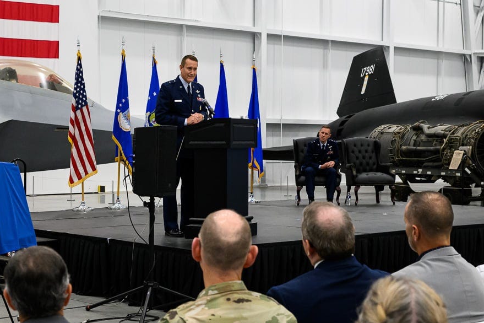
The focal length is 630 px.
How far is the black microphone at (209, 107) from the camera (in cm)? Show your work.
Edge pixels: (204, 98), (212, 118)
True span parallel to the image plane ≈ 17.0 cm
Span in pixels = sqrt((212 - 204)^2 + (118 - 98)^2) = 22 px
Depth = focal length * true span / span in pixels = 630 * 17.0 / 22 = 486.8 cm
